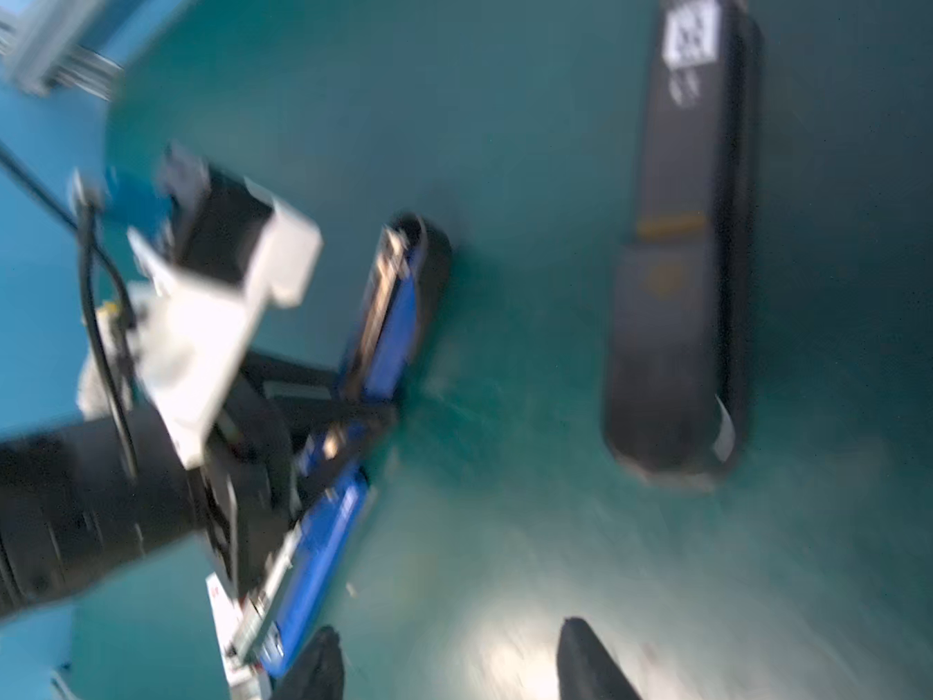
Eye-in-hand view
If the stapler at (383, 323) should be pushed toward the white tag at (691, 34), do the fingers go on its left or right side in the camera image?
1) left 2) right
1
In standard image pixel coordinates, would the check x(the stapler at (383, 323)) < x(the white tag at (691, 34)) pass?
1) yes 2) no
1
